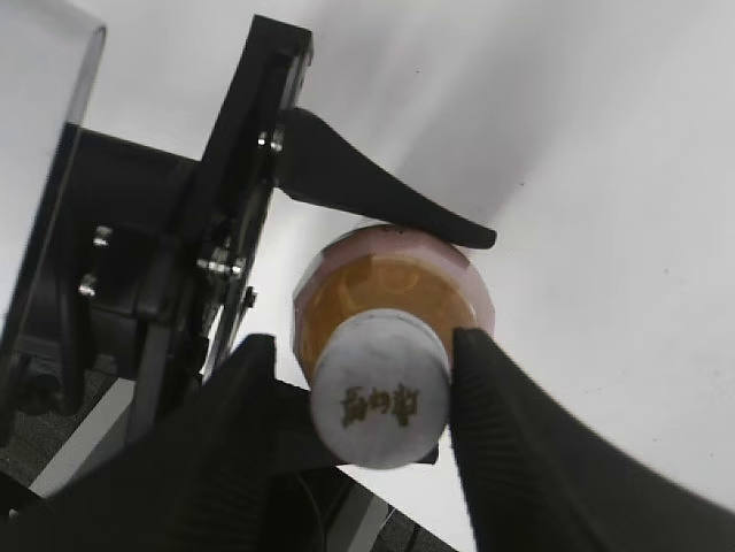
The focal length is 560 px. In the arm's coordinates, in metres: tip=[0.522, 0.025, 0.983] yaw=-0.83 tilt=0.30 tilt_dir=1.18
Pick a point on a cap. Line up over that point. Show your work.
Cap: pixel (379, 400)
Spot straight below the gripper: (364, 373)
Gap right in the image ≈ 0.004 m
Gap up in the image ≈ -0.003 m
Image right, in the arm's axes = (cos(yaw), sin(yaw)) = (cos(-0.83), sin(-0.83)) = (0.675, -0.738)
Image up, in the arm's axes = (-sin(yaw), cos(yaw)) = (0.738, 0.675)
Move = gap right · image right + gap up · image up = 0.004 · (0.675, -0.738) + (-0.003) · (0.738, 0.675) = (0.000, -0.005) m
Goal = tip + move = (0.522, 0.025) + (0.000, -0.005) = (0.522, 0.020) m
Length of the move = √(0.000² + (-0.005)²) = 0.005 m
Lined up already (within 0.02 m)? 0.005 < 0.02, so yes
